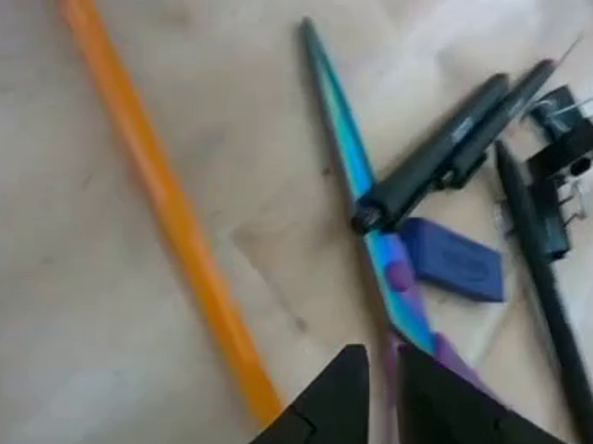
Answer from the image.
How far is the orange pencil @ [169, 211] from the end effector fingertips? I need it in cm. approx. 6.3 centimetres
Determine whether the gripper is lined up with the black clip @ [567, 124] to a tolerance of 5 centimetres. no
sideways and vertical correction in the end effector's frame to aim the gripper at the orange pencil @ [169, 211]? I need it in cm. 5.1 centimetres to the left and 2.8 centimetres up
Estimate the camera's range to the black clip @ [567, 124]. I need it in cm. approx. 24.0 centimetres
